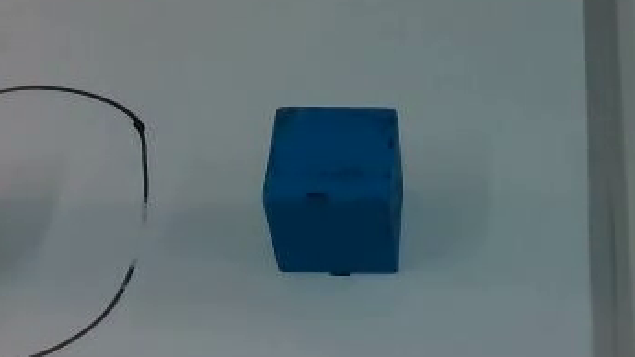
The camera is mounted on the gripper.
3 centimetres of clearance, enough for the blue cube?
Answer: No
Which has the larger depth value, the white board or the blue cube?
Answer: white board
